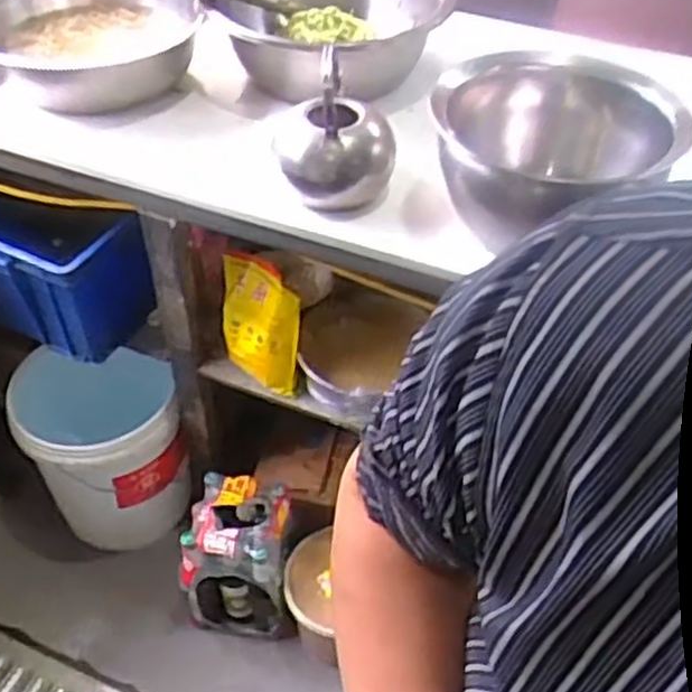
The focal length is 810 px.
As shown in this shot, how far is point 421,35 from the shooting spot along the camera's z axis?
1.234 meters

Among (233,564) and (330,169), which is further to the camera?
(233,564)

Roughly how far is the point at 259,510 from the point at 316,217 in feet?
2.095

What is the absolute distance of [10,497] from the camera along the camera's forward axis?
1676 mm

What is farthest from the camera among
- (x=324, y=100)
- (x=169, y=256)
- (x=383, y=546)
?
(x=169, y=256)

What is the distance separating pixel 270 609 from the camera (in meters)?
1.501

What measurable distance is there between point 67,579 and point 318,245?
3.629 ft

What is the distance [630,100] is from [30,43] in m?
0.957

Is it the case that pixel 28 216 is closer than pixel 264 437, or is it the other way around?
pixel 28 216

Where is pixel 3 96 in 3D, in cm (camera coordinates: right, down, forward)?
(-52.9, -38.5, 125.9)

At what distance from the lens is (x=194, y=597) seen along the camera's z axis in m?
1.500

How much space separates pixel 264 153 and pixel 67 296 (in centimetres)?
46.7

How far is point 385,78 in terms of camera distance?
1282 mm

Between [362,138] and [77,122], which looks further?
[77,122]

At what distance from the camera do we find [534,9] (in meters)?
2.467

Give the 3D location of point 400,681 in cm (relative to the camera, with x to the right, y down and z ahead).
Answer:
(2.9, 18.1, 43.8)

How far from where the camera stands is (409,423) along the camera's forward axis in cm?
38.6

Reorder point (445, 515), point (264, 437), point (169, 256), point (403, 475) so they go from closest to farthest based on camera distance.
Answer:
point (445, 515)
point (403, 475)
point (169, 256)
point (264, 437)

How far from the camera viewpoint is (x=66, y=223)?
4.677ft

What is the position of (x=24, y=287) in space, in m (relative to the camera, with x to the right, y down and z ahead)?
(-0.528, -0.096, 1.335)

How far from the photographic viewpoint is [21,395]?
4.696 ft

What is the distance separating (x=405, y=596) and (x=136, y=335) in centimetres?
110.5

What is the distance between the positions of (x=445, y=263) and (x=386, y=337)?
350 mm
